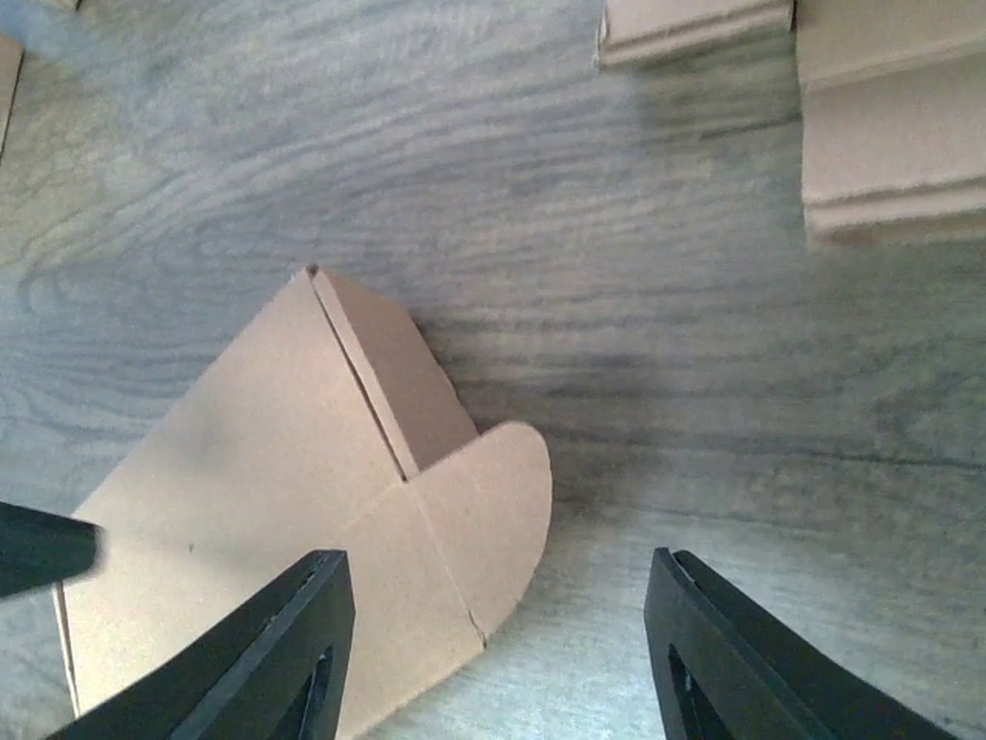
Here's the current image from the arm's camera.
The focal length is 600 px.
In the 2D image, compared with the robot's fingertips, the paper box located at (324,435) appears higher.
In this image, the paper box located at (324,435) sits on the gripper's left.
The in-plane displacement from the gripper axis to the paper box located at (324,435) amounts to 55 millimeters to the left and 27 millimeters down.
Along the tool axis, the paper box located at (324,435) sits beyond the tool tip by 90 millimeters.
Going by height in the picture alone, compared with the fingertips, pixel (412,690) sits lower.
